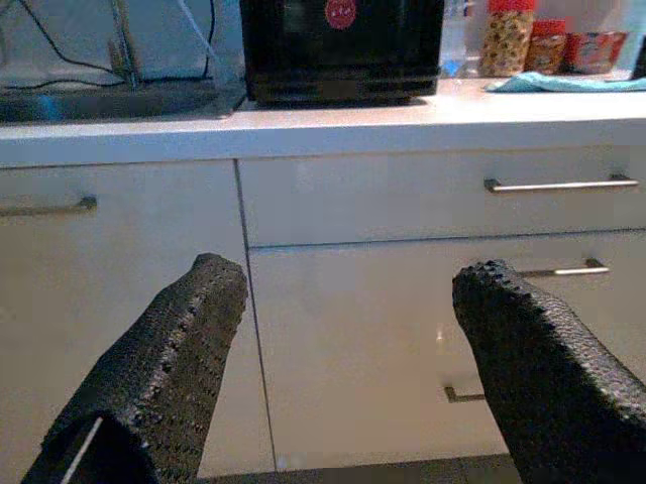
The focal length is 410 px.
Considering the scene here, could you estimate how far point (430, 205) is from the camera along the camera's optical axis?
0.53m

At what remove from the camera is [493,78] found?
85.7cm

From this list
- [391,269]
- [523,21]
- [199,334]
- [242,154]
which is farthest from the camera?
[523,21]

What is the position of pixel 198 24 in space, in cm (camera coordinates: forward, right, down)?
(88.4, -26.8, -46.6)

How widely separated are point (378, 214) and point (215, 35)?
0.63m

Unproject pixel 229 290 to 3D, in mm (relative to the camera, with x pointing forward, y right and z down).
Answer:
(93, -21, 12)

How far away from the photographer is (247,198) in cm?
51.2

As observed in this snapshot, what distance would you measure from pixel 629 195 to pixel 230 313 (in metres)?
0.62

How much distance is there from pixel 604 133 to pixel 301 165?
1.216 feet

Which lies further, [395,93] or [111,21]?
[111,21]

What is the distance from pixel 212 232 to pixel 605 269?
54.3 centimetres

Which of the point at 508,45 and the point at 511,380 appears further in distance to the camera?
the point at 508,45

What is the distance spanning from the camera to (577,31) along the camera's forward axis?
0.92 meters

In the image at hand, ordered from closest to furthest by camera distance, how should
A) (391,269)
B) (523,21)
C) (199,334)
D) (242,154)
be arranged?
(199,334)
(242,154)
(391,269)
(523,21)

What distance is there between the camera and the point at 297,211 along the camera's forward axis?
0.52 meters

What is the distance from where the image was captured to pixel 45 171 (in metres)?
0.48

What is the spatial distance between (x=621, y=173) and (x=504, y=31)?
475 millimetres

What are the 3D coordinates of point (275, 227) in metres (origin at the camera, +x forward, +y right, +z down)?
(0.533, -0.060, -0.013)

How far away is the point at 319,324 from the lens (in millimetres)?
603

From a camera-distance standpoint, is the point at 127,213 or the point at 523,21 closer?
the point at 127,213

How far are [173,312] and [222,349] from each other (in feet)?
0.06

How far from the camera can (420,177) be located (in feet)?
1.67

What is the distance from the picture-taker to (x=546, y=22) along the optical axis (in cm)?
86.2
